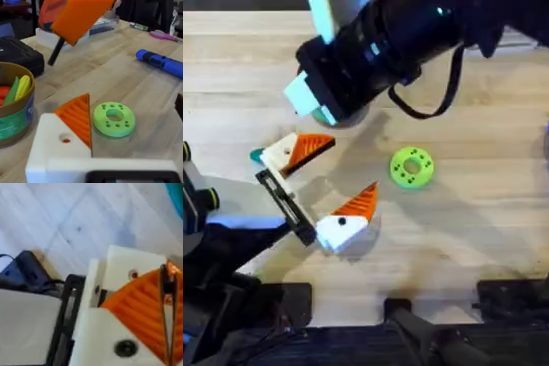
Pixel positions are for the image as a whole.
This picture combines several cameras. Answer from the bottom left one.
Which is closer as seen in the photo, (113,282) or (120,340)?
(120,340)

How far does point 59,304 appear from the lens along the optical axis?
0.276 m

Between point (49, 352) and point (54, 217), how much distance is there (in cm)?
28.8

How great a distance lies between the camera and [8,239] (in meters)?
0.559

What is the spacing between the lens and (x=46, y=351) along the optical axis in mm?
273

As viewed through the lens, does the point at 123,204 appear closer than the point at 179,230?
No

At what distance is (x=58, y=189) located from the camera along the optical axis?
513mm

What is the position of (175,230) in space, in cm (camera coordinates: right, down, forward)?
(11.6, -6.2, 42.0)

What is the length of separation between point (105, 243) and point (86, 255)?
0.122 ft

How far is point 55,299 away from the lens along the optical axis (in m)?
0.274

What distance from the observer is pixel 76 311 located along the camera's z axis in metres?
0.268

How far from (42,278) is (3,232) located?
0.371 feet

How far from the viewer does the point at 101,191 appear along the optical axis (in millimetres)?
476

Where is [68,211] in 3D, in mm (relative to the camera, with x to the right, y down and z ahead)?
(-34, -98, 504)

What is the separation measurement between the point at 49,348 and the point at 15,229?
1.054 ft

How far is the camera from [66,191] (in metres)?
0.506

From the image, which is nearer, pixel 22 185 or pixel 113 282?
pixel 113 282
